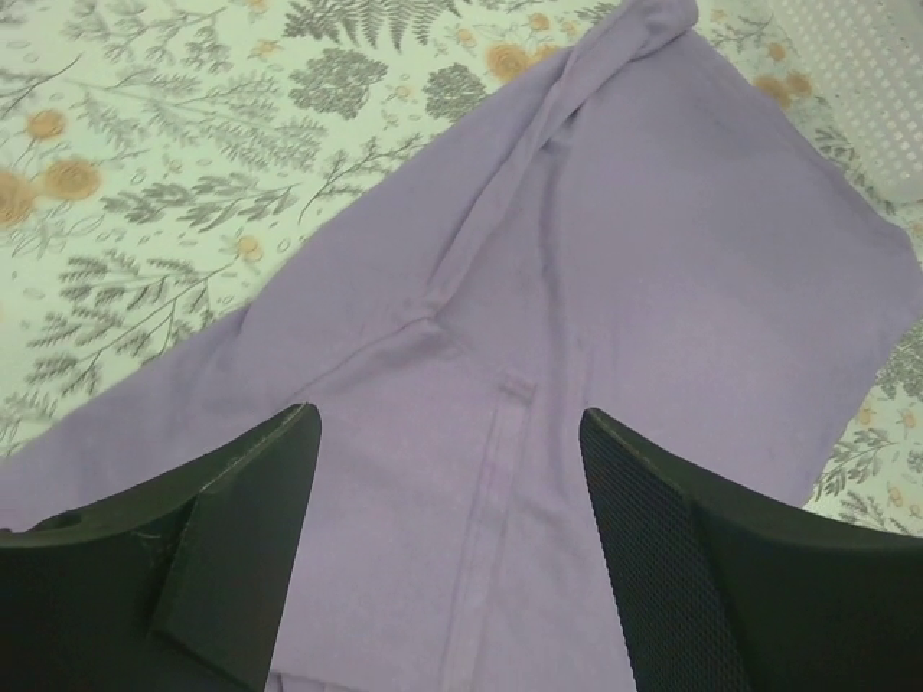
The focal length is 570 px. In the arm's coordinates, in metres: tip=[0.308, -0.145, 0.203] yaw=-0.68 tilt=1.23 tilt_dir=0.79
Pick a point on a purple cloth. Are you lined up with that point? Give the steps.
Purple cloth: at (623, 241)
Spot straight below the gripper: (353, 487)
Error right in the picture ≈ 0.186 m
Error up in the picture ≈ 0.185 m
Picture right, in the arm's axes = (cos(yaw), sin(yaw)) = (cos(-0.68), sin(-0.68)) = (0.778, -0.629)
Picture up, in the arm's axes = (-sin(yaw), cos(yaw)) = (0.629, 0.778)
Move = error right × picture right + error up × picture up = 0.186 × (0.778, -0.629) + 0.185 × (0.629, 0.778) = (0.261, 0.027) m
Goal = tip + move = (0.308, -0.145) + (0.261, 0.027) = (0.569, -0.118) m
Distance to move = √(0.261² + 0.027²) = 0.262 m
Lined up (within 0.02 m)? 0.262 ≥ 0.02, so no
